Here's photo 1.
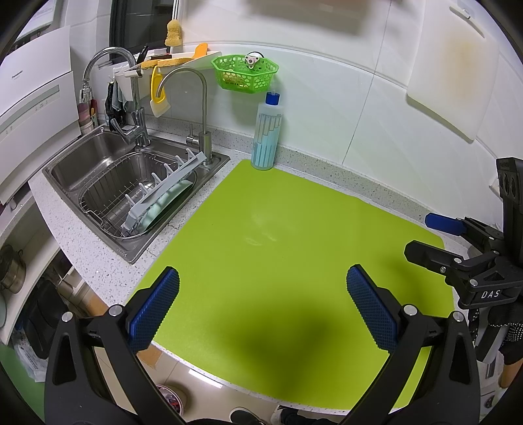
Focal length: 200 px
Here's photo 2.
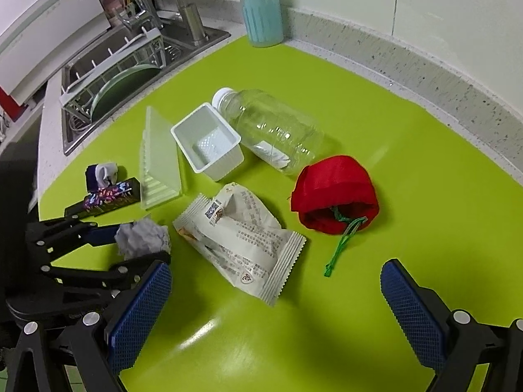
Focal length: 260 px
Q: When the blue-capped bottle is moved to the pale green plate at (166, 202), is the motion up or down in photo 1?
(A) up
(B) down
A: B
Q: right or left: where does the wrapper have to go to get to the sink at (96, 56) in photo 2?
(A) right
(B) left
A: B
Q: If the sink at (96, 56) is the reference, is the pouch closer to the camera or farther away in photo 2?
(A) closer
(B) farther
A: A
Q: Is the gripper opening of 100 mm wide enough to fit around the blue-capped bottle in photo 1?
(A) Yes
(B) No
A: A
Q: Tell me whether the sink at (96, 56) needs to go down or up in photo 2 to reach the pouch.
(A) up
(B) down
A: B
